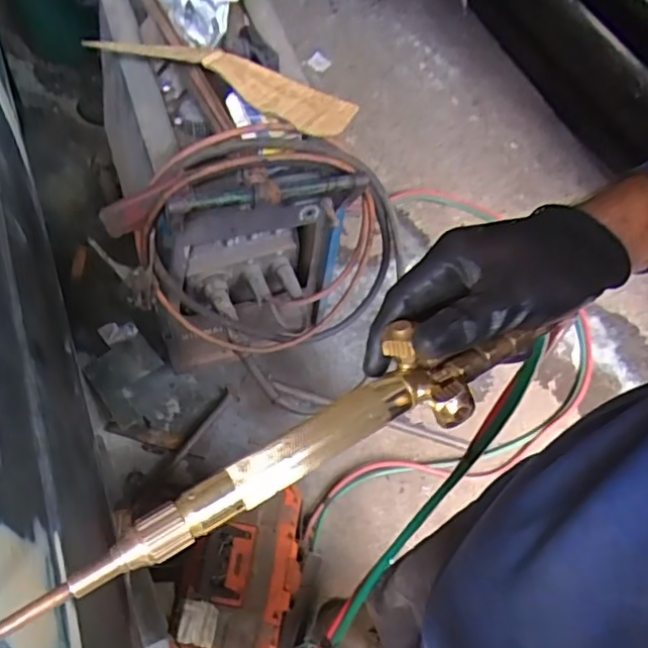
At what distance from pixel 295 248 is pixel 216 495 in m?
1.026

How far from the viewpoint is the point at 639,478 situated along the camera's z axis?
0.286 metres

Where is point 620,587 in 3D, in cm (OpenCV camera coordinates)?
(13.7, 12.4, 27.5)

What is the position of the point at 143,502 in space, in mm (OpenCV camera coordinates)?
(-407, 401, 1275)

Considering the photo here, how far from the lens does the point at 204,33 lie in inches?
43.25

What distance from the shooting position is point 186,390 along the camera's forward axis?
1.523 meters

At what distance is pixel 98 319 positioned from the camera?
1520 millimetres

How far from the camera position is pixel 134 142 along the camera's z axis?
1131mm

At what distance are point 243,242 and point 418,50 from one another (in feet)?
6.056

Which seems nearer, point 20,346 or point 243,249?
point 20,346

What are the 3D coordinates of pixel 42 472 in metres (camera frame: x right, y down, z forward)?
(-0.222, 0.117, 0.443)

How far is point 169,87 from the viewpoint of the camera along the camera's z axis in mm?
1105

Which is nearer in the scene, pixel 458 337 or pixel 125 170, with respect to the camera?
pixel 458 337

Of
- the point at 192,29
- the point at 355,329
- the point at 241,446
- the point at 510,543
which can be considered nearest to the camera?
the point at 510,543

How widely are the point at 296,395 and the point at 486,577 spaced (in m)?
1.224

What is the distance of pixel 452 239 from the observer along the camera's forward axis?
1.301ft

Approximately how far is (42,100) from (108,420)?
114.4 cm

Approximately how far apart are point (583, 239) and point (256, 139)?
732 millimetres

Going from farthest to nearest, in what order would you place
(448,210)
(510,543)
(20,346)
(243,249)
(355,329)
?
(448,210) → (355,329) → (243,249) → (20,346) → (510,543)

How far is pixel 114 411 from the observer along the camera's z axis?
4.726 feet

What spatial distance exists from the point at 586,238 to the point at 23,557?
40.5cm

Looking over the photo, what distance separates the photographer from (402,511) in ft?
4.661

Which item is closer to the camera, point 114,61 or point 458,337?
point 458,337
